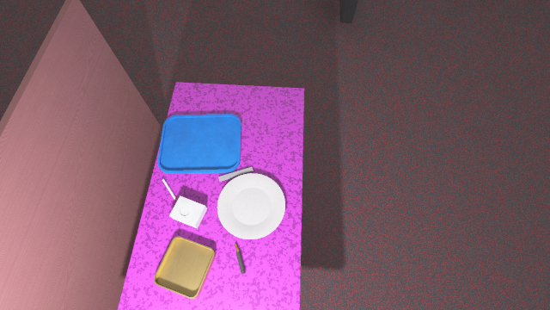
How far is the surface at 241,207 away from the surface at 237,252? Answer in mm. 150mm
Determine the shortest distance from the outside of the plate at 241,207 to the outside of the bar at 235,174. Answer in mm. 12mm
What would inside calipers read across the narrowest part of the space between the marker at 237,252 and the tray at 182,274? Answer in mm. 65mm
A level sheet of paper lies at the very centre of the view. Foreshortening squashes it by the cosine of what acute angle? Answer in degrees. 26°
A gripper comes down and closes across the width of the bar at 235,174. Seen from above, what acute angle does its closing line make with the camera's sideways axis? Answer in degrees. 71°
